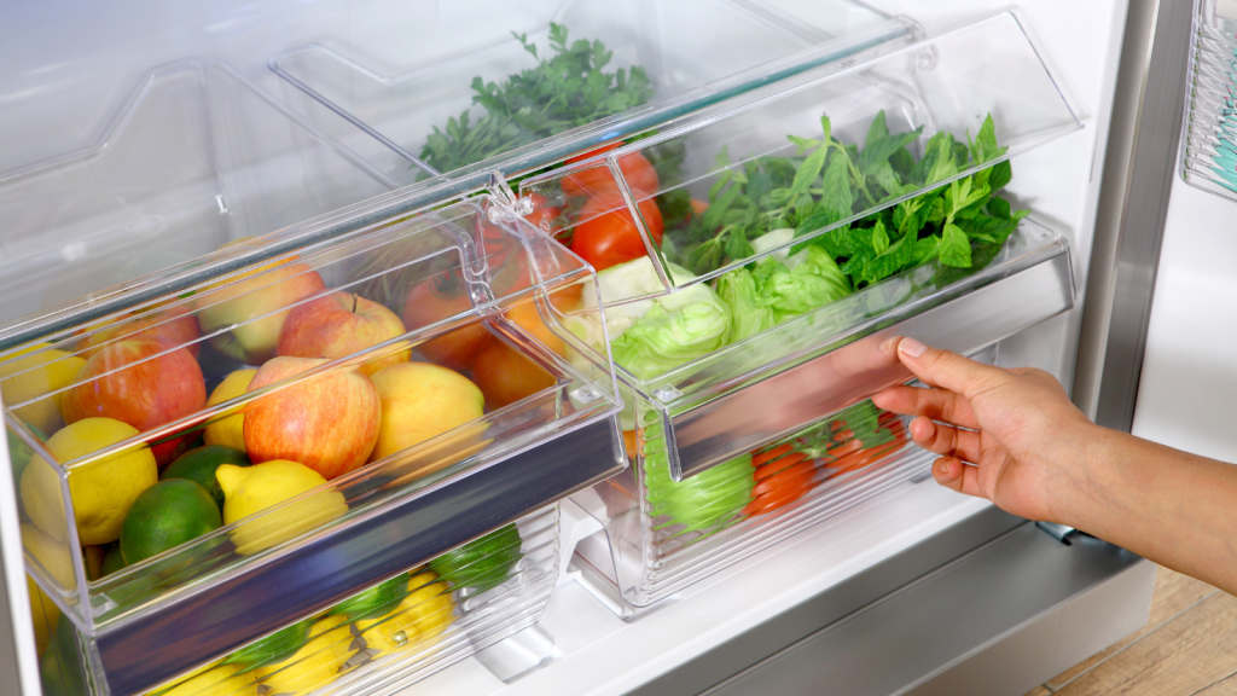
### Does a 10 centimeters opening suffice to grasp the red tomato near (614, 231) across its width?
Yes.

### how wide would u say the lemon near (88, 481) is
(in cm)
7

### width of the red apple near (137, 384)? (in cm)
8

